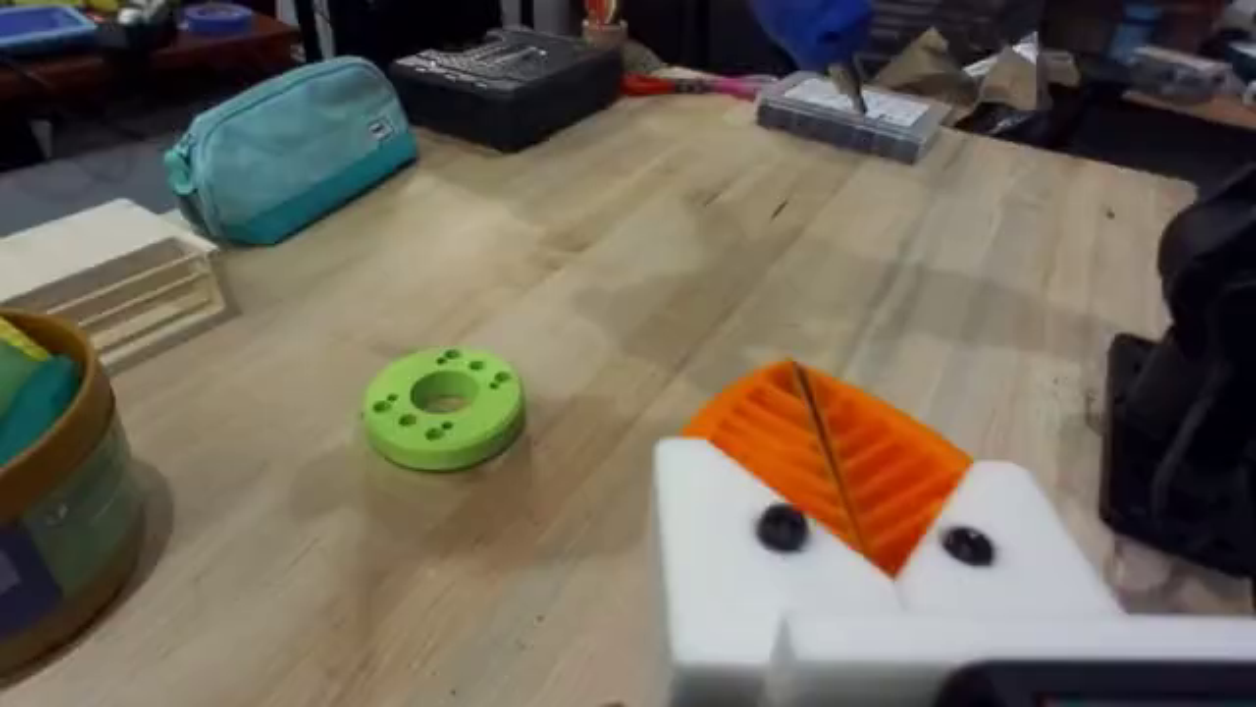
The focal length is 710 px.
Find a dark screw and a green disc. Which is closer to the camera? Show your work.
Dark screw: pixel (782, 521), depth ≈ 11.4 cm
Green disc: pixel (442, 405), depth ≈ 42.1 cm
Comparison: 11.4 < 42.1
Answer: dark screw
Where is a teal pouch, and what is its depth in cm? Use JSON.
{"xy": [277, 156], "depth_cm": 55.6}
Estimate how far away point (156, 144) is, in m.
1.35
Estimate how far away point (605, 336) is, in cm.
48.9
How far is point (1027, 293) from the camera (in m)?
0.57
